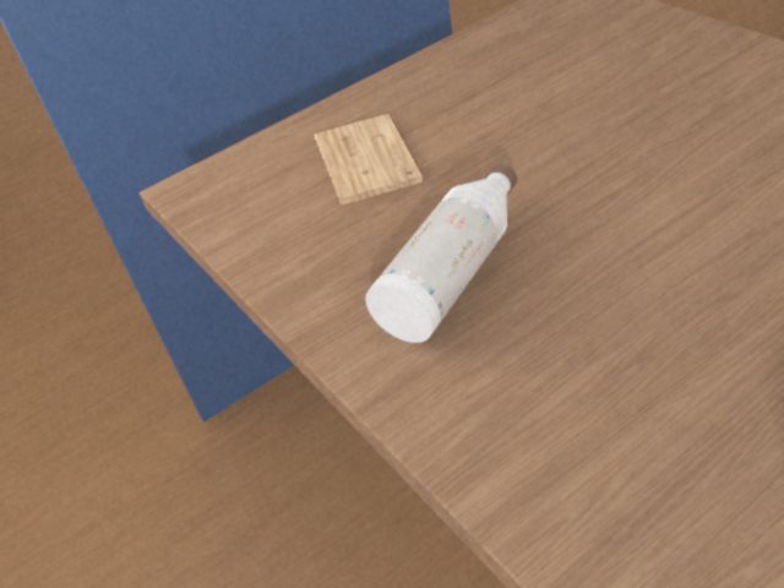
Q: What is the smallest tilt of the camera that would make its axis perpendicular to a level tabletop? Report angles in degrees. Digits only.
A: 47
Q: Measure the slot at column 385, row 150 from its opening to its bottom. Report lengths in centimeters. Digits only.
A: 0.3
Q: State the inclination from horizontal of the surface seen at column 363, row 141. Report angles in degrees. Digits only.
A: 0
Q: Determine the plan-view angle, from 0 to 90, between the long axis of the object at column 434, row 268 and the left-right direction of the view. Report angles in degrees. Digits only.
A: 59
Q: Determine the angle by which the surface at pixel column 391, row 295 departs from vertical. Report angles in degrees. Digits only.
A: 0
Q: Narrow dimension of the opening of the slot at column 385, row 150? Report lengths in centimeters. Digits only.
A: 2.0
